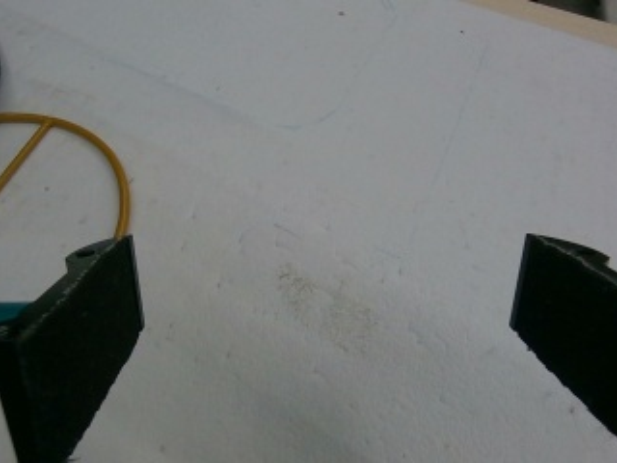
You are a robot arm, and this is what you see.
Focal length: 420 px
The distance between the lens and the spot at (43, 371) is 5.9 centimetres.
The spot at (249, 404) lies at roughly 16.8 centimetres from the camera.
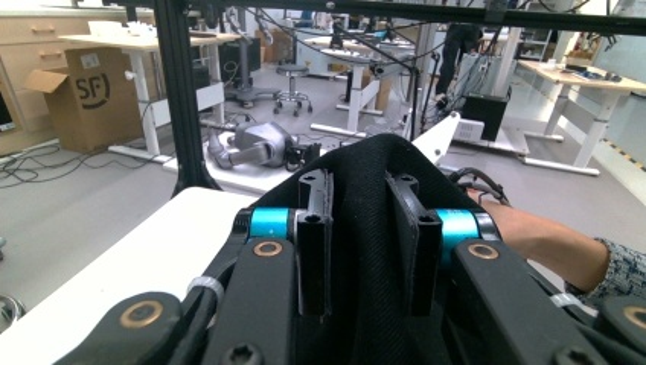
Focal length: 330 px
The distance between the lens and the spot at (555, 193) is 228.4 centimetres.
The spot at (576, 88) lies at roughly 299.1 centimetres from the camera.
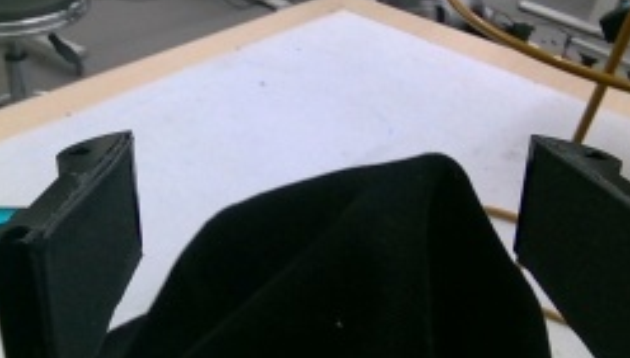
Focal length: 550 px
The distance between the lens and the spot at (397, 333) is 9.8 centimetres.
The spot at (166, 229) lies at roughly 35.4 centimetres from the camera.
